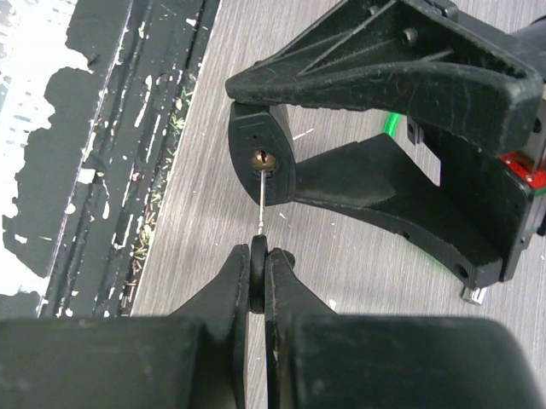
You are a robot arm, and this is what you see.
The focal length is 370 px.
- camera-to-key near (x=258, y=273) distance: 4.6 inches.
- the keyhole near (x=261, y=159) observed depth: 7.0 inches.
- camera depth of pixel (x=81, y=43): 12.4 inches.
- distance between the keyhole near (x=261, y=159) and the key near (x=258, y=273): 2.9 inches.
